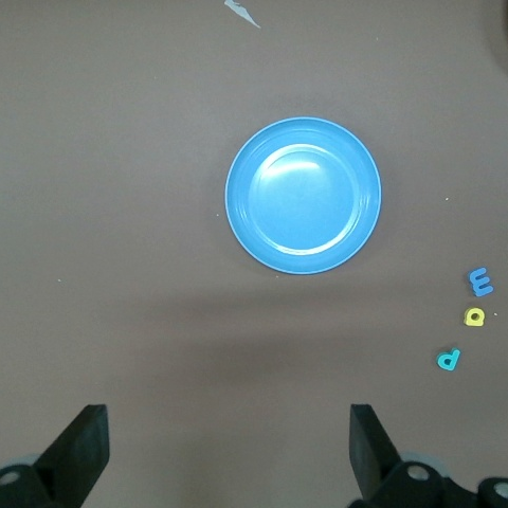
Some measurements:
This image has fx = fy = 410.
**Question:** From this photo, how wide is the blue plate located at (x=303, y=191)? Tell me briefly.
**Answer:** To fit around the blue plate located at (x=303, y=191), the fingers should spread 19.6 centimeters.

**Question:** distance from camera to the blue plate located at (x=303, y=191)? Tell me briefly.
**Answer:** The depth of the blue plate located at (x=303, y=191) is 53.6 centimeters.

